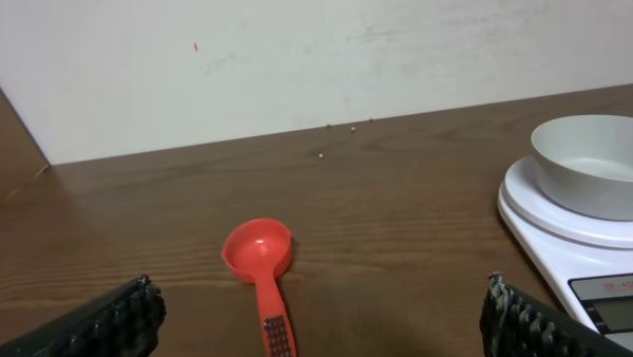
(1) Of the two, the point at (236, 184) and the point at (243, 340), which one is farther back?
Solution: the point at (236, 184)
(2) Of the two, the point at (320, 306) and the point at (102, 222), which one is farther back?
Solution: the point at (102, 222)
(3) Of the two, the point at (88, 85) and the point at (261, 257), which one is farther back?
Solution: the point at (88, 85)
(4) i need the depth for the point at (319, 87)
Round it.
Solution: 57 centimeters
